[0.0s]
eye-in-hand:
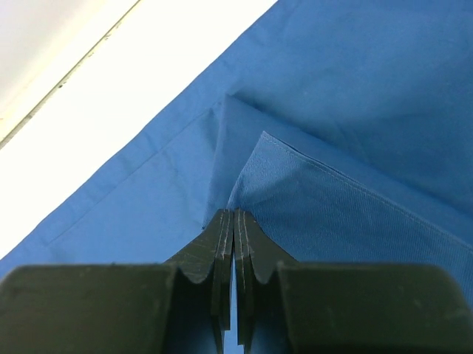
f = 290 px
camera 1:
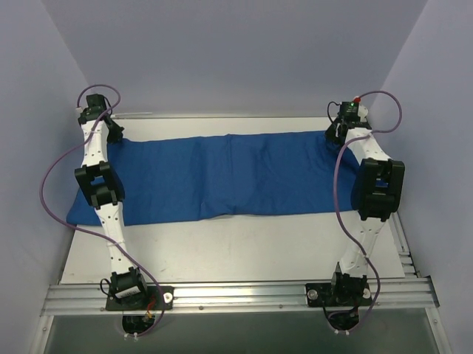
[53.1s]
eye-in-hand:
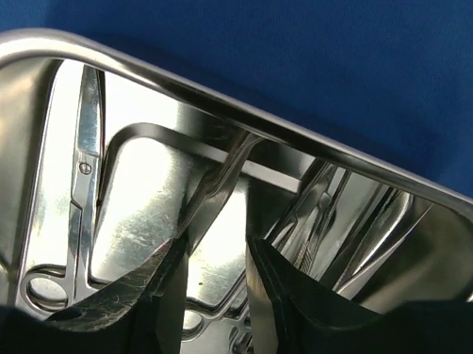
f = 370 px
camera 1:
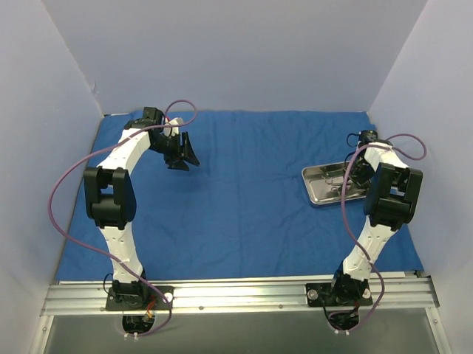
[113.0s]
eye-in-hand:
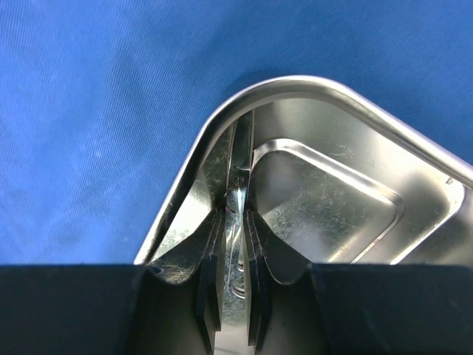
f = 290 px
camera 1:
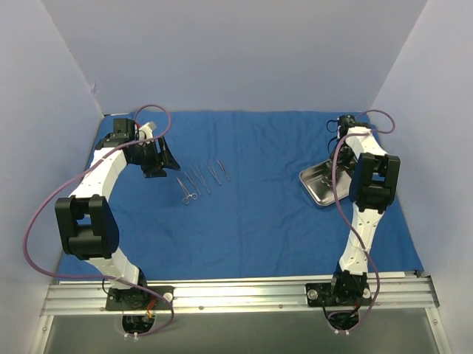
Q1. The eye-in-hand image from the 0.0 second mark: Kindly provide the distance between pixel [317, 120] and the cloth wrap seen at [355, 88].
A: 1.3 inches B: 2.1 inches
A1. A

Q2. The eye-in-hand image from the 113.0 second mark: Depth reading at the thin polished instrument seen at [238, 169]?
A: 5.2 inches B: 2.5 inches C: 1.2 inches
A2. A

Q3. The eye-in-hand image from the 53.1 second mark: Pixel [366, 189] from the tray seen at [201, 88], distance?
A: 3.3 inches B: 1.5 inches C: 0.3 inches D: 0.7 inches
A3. A

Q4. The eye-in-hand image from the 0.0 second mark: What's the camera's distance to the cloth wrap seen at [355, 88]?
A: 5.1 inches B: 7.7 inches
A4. B

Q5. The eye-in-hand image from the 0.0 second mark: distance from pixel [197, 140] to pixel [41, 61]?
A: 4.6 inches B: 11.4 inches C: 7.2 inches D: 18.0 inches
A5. C

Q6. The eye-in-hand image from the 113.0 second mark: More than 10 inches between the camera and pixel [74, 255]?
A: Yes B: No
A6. B

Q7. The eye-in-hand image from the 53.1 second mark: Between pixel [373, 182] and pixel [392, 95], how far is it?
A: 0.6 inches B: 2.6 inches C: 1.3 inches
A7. C

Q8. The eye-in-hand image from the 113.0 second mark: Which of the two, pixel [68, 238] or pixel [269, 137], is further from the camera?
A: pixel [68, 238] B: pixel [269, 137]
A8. A

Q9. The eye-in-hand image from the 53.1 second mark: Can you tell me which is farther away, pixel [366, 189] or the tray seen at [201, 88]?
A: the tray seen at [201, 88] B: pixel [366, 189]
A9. B

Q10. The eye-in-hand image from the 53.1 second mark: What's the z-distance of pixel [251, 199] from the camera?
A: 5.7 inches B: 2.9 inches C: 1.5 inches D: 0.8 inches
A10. A

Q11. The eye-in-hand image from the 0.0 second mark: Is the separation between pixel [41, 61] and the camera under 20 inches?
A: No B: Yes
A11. B

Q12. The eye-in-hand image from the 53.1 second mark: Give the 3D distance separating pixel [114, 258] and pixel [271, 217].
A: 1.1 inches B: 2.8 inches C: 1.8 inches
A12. B

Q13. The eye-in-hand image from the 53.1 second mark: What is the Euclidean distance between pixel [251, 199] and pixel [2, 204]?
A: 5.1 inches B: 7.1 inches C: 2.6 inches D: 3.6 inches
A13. D

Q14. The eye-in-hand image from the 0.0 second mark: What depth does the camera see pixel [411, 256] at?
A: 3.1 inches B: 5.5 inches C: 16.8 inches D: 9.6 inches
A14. B

